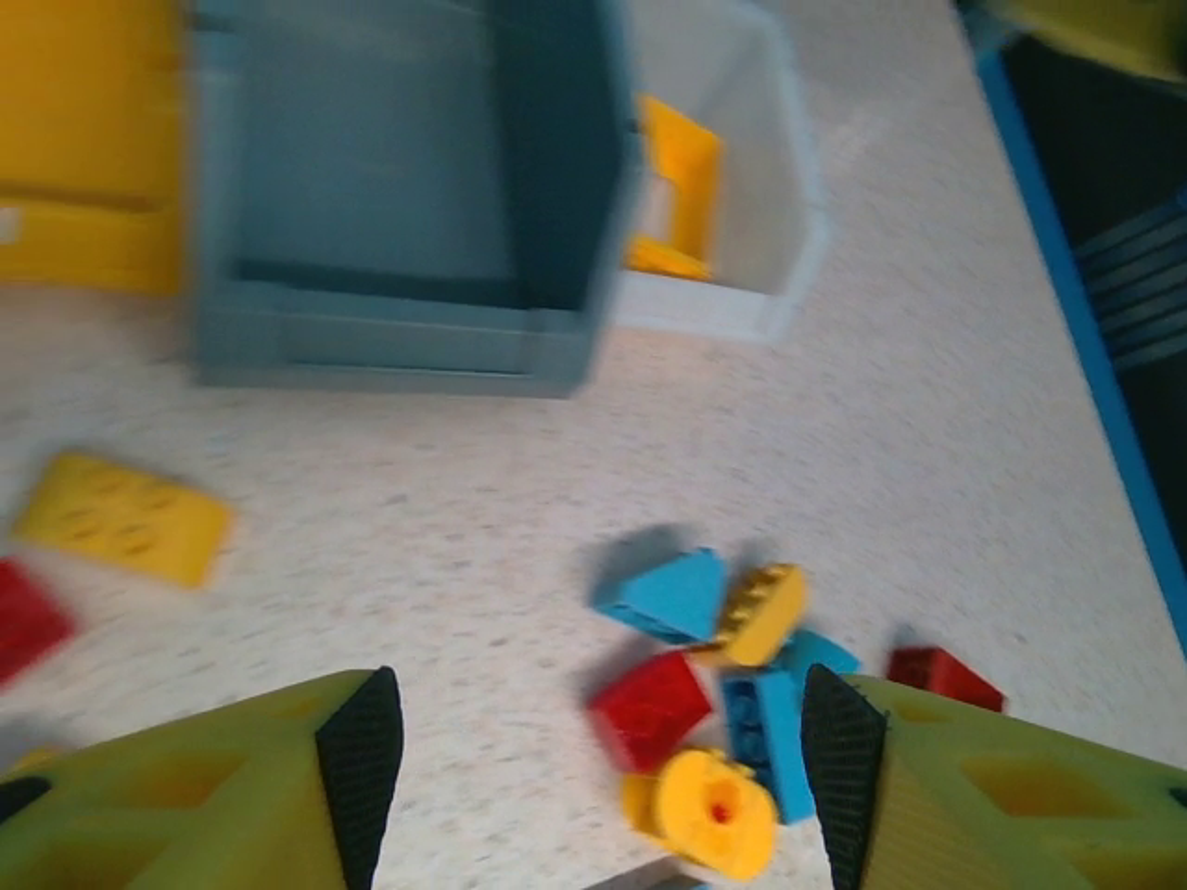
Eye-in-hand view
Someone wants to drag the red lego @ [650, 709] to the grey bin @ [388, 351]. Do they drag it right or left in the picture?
left

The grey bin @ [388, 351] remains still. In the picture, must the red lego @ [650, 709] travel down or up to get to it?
up

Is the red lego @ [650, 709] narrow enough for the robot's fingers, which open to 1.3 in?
no

